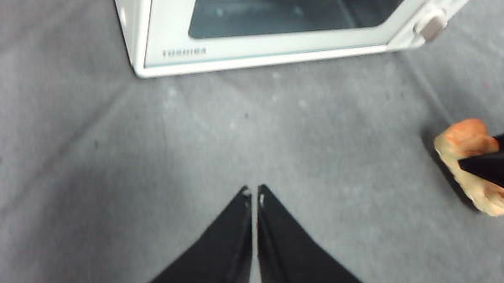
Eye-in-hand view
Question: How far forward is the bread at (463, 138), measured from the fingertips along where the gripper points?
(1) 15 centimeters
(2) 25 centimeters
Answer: (2)

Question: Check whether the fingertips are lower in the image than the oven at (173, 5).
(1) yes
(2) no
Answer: (1)

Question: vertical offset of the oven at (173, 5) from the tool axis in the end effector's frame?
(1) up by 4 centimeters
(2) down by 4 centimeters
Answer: (1)

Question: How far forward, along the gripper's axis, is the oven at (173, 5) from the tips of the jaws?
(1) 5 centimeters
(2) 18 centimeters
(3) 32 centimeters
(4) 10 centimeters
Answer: (2)

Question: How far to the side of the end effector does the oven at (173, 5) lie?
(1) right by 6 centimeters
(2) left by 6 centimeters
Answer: (2)

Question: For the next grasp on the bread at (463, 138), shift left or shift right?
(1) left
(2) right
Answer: (2)

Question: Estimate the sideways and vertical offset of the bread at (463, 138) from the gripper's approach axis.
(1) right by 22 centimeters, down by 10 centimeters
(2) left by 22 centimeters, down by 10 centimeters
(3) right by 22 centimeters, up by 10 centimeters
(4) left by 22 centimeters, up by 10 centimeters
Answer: (1)

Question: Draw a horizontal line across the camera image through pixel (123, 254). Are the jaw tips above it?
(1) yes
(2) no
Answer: (1)

